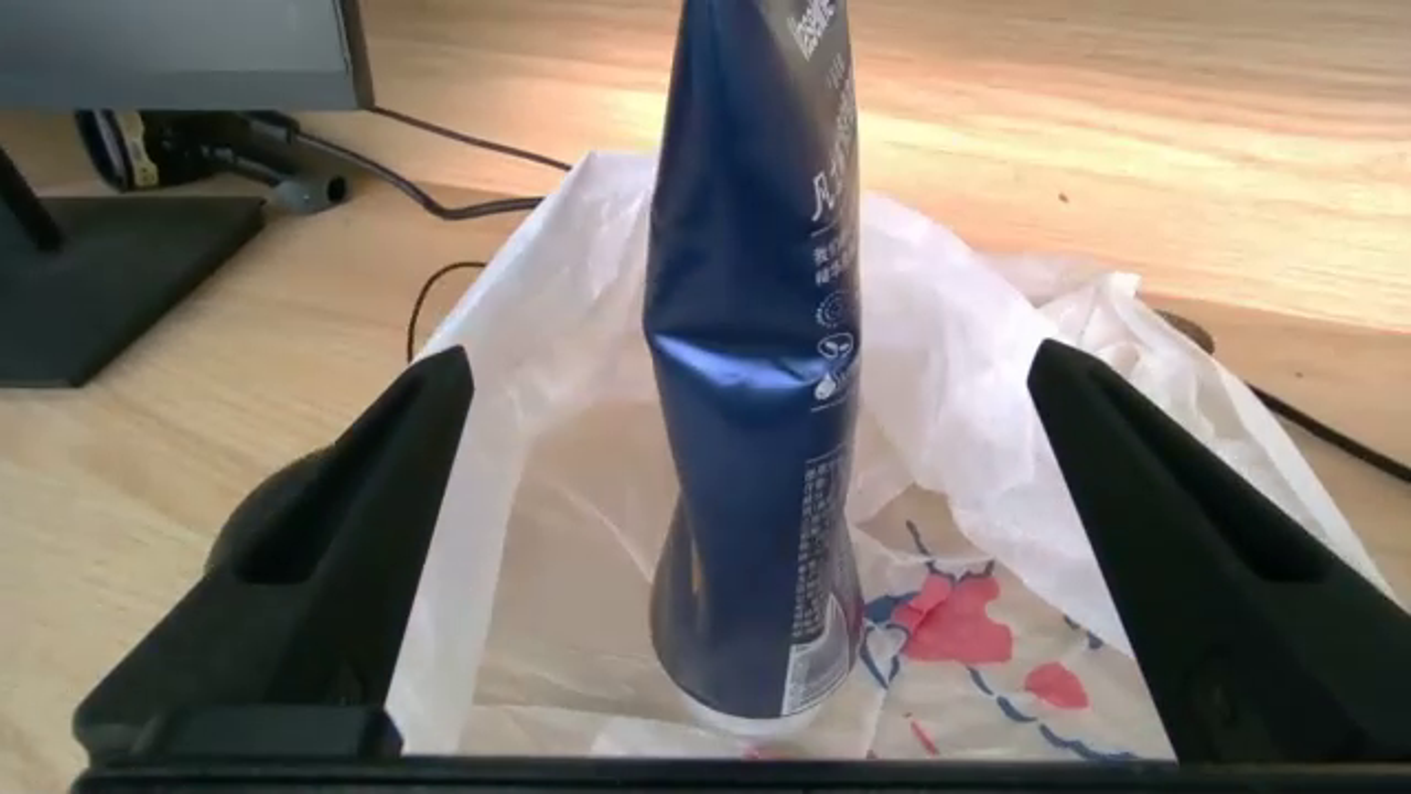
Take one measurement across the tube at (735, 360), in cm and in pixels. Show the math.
Real size ~ 3.1 cm
Endpoints: (653, 360), (858, 360)
Size in the image = 858 - 653 = 205 px
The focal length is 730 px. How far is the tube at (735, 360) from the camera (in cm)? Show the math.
Depth = focal length * real size / size in the image = 730 * 3.1 / 205 = 11.0 cm
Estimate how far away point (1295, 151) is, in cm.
31.9
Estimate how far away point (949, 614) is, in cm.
23.4
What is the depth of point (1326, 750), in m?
0.06
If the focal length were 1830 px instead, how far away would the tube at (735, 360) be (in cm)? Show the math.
Depth = focal length * real size / size in the image = 1830 * 3.1 / 205 = 27.7 cm
